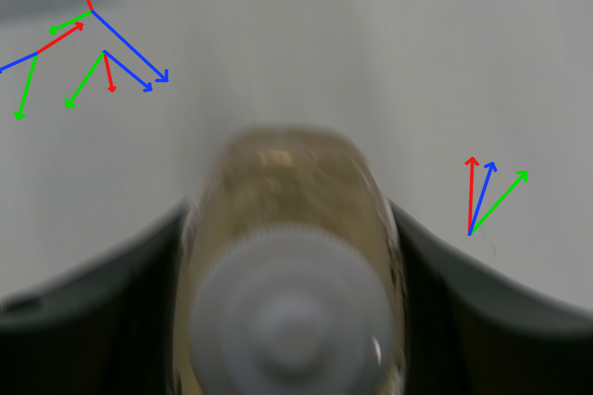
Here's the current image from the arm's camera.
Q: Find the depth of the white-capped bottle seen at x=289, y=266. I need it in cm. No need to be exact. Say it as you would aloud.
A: Seven centimetres.
